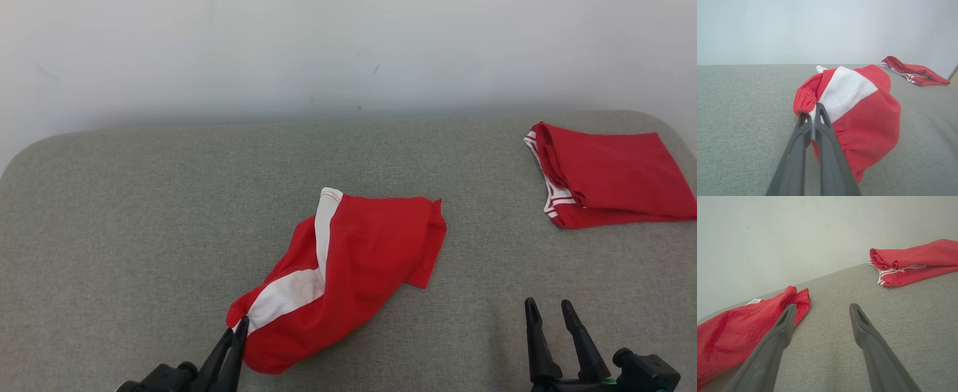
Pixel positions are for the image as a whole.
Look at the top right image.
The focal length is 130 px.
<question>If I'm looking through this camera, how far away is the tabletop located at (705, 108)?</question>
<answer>The camera sees the tabletop located at (705, 108) at a depth of 19.3 cm.</answer>
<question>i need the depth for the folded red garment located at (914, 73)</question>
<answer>The camera is separated from the folded red garment located at (914, 73) by 47.0 cm.</answer>
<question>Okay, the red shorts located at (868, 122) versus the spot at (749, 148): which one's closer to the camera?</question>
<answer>In the comparison between the red shorts located at (868, 122) and the spot at (749, 148), the closer to the camera is the red shorts located at (868, 122).</answer>
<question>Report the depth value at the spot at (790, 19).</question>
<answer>Measured from the camera, the spot at (790, 19) is 51.1 cm away.</answer>
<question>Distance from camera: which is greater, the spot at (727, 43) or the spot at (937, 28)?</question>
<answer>Measured from the camera, the farther of the spot at (727, 43) and the spot at (937, 28) is the spot at (937, 28).</answer>
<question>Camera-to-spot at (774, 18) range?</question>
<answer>The spot at (774, 18) has a depth from the camera of 48.5 cm.</answer>
